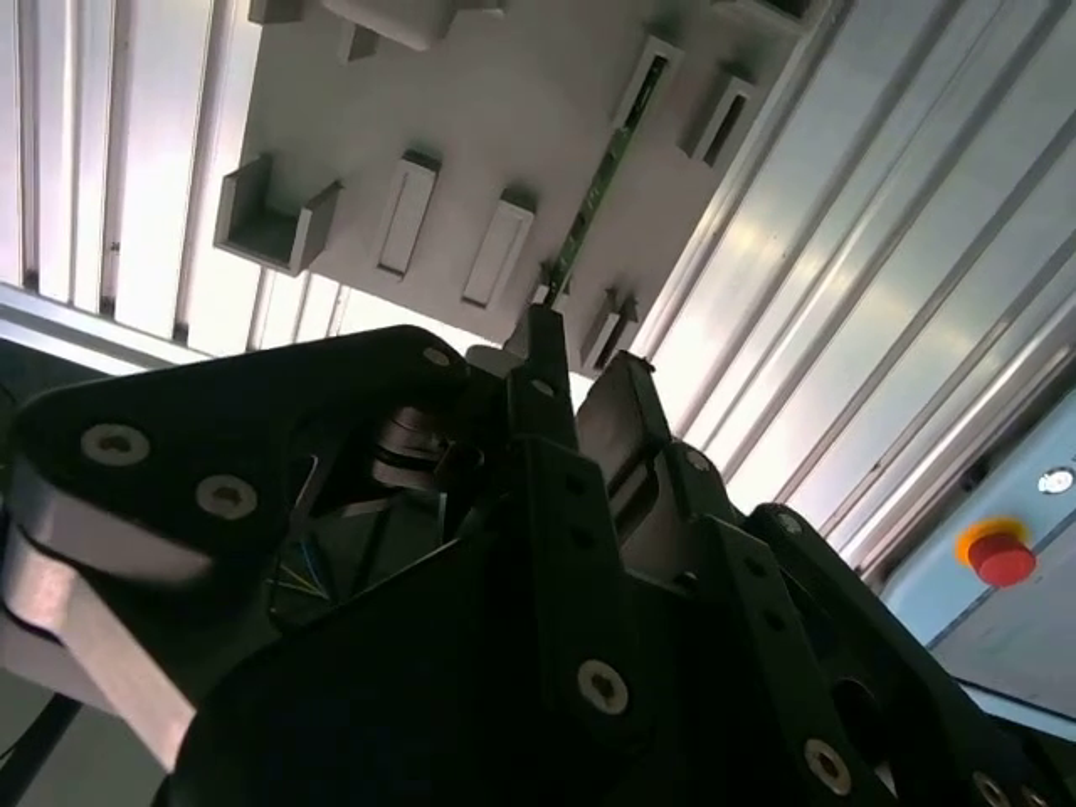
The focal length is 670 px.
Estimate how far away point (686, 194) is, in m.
0.303
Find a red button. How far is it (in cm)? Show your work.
Location: (1002, 562)
Endpoints: (978, 538), (1021, 580)
Apparent span = √((1021 - 978)² + (580 - 538)²) = 60 px
True span ≈ 3.0 cm
Distance = focal length × true span / apparent span = 670 × 3.0 / 60 = 33.5 cm
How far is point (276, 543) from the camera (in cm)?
7.0
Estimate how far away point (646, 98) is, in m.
0.266
